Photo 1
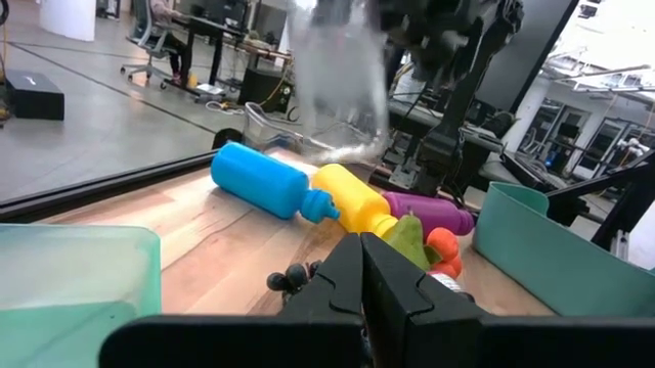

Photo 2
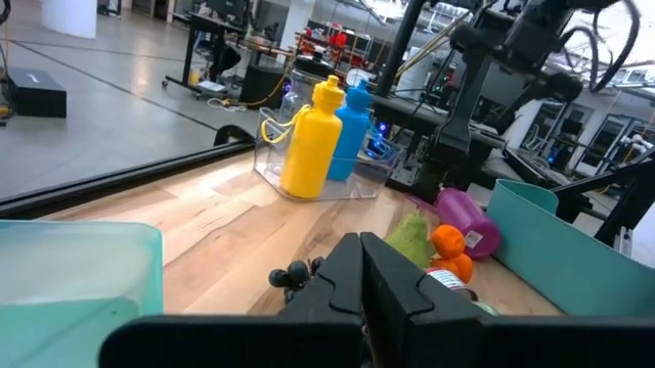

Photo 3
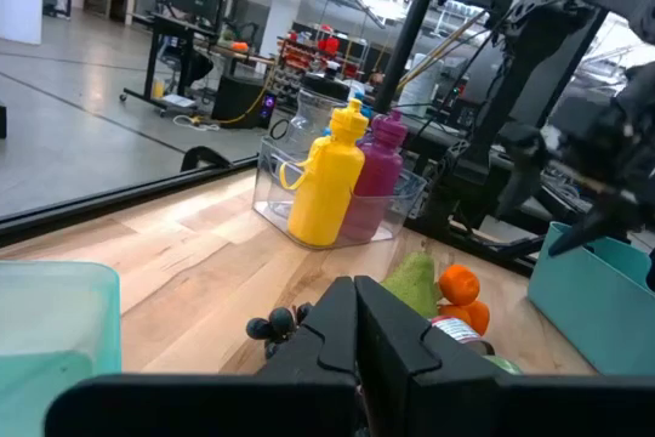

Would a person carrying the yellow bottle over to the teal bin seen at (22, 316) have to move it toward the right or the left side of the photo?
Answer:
left
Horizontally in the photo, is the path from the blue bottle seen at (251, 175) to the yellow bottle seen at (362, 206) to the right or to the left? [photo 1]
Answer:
right
